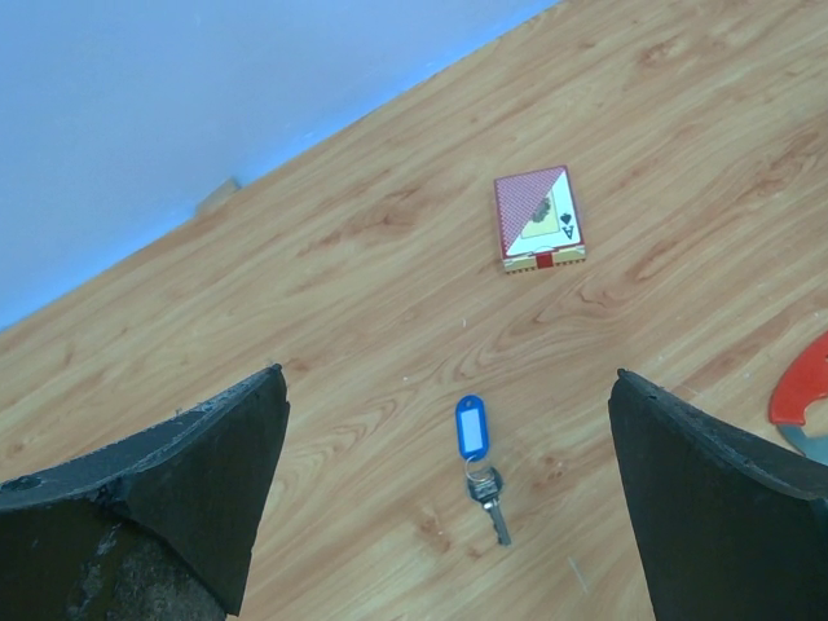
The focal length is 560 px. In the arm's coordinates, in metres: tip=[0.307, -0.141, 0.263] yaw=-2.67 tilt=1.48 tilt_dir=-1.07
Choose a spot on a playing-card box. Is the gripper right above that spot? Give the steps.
Playing-card box: pixel (537, 207)
Going straight down, the gripper lands at: (550, 555)
Error right in the image ≈ 0.016 m, after correcting for the viewing angle (in raw pixels, the point is left of the landing spot)
Error up in the image ≈ 0.266 m
Image right, in the arm's axes = (cos(yaw), sin(yaw)) = (cos(-2.67), sin(-2.67)) = (-0.891, -0.454)
Image up, in the arm's axes = (-sin(yaw), cos(yaw)) = (0.454, -0.891)
Move = error right × image right + error up × image up = 0.016 × (-0.891, -0.454) + 0.266 × (0.454, -0.891) = (0.107, -0.244) m
Goal = tip + move = (0.307, -0.141) + (0.107, -0.244) = (0.414, -0.385) m
Length of the move = √(0.107² + (-0.244)²) = 0.266 m
Lined up (within 0.02 m)? 0.266 ≥ 0.02, so no
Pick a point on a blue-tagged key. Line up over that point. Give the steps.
Blue-tagged key: pixel (472, 426)
Going straight down, the gripper lands at: (550, 555)
Error right in the image ≈ -0.046 m
Error up in the image ≈ 0.086 m
Image right, in the arm's axes = (cos(yaw), sin(yaw)) = (cos(-2.67), sin(-2.67)) = (-0.891, -0.454)
Image up, in the arm's axes = (-sin(yaw), cos(yaw)) = (0.454, -0.891)
Move = error right × image right + error up × image up = -0.046 × (-0.891, -0.454) + 0.086 × (0.454, -0.891) = (0.080, -0.056) m
Goal = tip + move = (0.307, -0.141) + (0.080, -0.056) = (0.387, -0.197) m
Length of the move = √(0.080² + (-0.056)²) = 0.098 m
Already lined up (within 0.02 m)? 0.098 ≥ 0.02, so no
